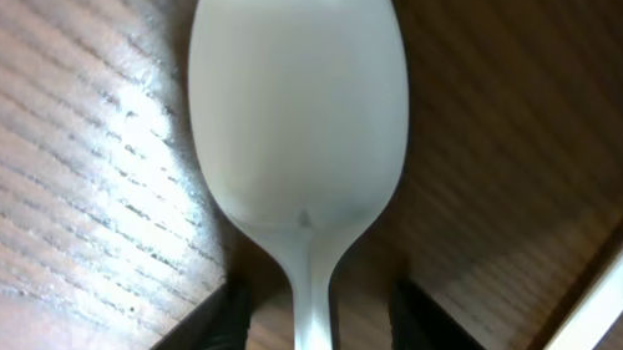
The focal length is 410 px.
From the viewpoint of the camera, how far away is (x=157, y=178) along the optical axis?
0.080m

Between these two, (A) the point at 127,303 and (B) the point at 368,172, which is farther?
(A) the point at 127,303

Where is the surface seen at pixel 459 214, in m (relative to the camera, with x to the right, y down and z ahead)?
(0.031, 0.008, 0.086)

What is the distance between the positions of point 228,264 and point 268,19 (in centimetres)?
5.5

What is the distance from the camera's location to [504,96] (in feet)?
0.235

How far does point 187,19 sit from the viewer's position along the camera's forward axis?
2.51 inches

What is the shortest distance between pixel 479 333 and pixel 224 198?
0.252 feet

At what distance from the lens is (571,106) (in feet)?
0.239

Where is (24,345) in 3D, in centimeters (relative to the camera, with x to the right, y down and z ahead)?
(-7.4, 4.4, 10.6)

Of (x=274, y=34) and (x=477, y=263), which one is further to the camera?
(x=477, y=263)

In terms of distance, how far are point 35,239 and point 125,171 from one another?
29 mm

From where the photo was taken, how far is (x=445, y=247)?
9.0 centimetres

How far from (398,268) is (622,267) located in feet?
0.166

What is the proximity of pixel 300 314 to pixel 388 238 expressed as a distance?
0.028 meters

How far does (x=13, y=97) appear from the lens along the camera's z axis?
0.070 m

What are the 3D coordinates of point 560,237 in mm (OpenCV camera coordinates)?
(55, 14, 89)

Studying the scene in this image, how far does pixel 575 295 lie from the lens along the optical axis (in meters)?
0.099

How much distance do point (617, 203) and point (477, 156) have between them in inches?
1.36

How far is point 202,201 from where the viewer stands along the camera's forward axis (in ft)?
0.271

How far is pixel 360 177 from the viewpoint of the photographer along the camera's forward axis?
0.074 meters

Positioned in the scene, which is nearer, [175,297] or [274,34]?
[274,34]
